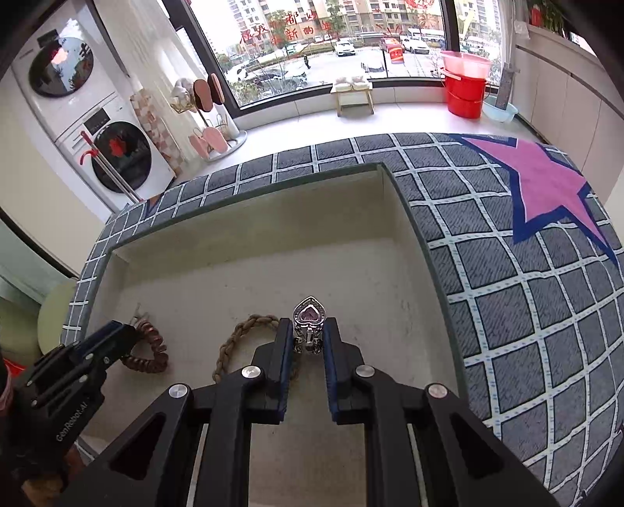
### does the camera sit more than 0.6 meters from the surface at x=340, y=88
Answer in JSON.
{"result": true}

### quick q: the surface at x=369, y=111 under 1 meter from the cam? Answer in JSON.
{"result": false}

### What's the depth of the surface at x=170, y=377 in this frame, in m? Answer in JSON.
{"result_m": 0.138}

